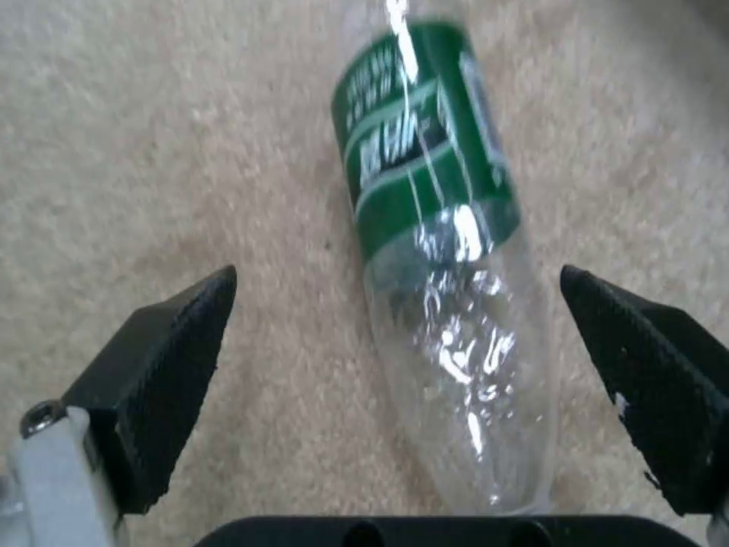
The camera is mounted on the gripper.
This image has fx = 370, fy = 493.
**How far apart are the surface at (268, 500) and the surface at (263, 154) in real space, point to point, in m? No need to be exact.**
Roughly 0.14 metres.

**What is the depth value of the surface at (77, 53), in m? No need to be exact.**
Roughly 0.23 metres.

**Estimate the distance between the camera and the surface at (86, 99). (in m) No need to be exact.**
Roughly 0.22 metres.

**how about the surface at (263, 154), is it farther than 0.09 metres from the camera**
Yes.

